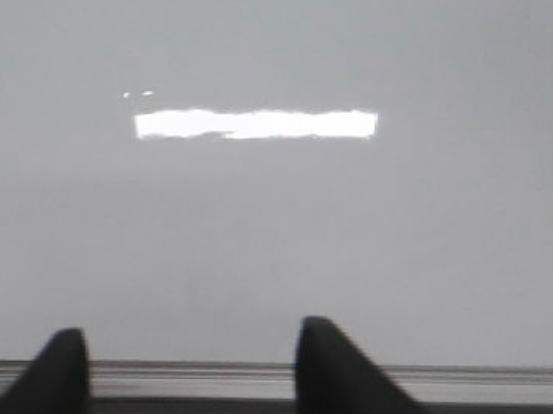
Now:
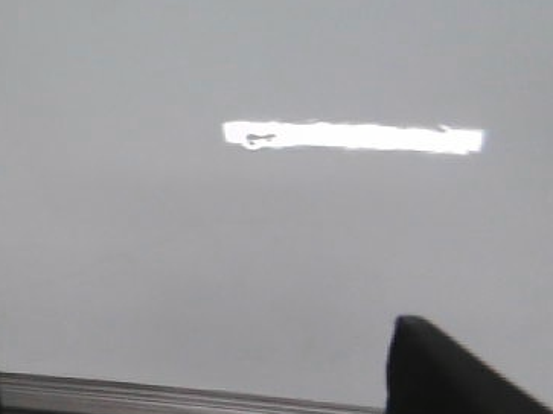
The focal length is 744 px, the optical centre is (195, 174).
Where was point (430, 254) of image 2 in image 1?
[317, 208]
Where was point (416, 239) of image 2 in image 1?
[303, 194]
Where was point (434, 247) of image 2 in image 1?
[321, 201]
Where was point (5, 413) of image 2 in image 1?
out of view
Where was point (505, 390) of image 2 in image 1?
on the gripper
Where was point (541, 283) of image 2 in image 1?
[422, 232]
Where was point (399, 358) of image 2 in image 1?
on the gripper
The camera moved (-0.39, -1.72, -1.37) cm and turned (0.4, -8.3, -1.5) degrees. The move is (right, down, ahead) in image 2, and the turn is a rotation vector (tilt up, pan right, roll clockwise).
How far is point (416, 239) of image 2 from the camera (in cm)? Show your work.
Same point in image 1: (303, 194)
Lens distortion: small
Corrected for the turn = (303, 194) rotated by (-0.4, 8.3, 1.5) degrees = (416, 204)
Shift in y = 204 − 239 = -35 px
Pixels from centre = 204 − 174 = 30 px
Depth = (focal length × move down − pixels from centre × move ahead) / shift = (744 × (-1.72) − 30 × (-1.37)) / (-35) = (-1279.68 − (-41.1)) / (-35) = -1238.58 / (-35) = 35.4 cm
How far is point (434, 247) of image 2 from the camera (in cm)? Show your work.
Same point in image 1: (321, 201)
Lens distortion: small
Corrected for the turn = (321, 201) rotated by (-0.4, 8.3, 1.5) degrees = (435, 212)
Shift in y = 212 − 247 = -35 px
Pixels from centre = 212 − 174 = 38 px
Depth = (focal length × move down − pixels from centre × move ahead) / shift = (744 × (-1.72) − 38 × (-1.37)) / (-35) = (-1279.68 − (-52.06)) / (-35) = -1227.62 / (-35) = 35.1 cm
